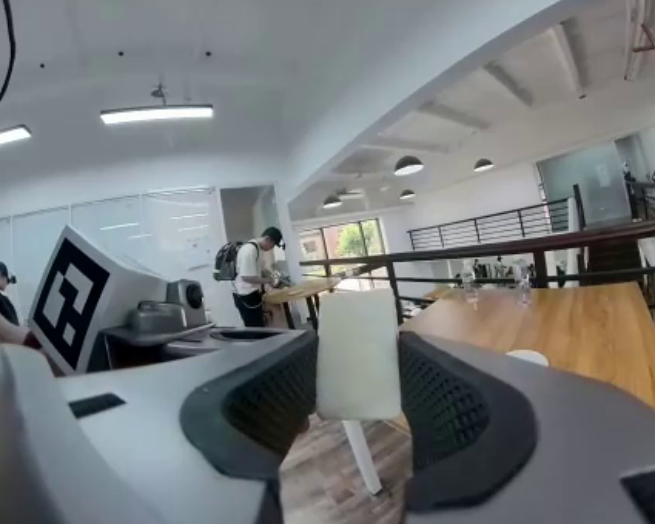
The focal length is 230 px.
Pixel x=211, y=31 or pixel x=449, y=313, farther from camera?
Pixel x=211, y=31.
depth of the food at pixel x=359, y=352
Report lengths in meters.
0.10 m.
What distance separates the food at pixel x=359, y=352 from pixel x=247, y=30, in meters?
3.06 m.
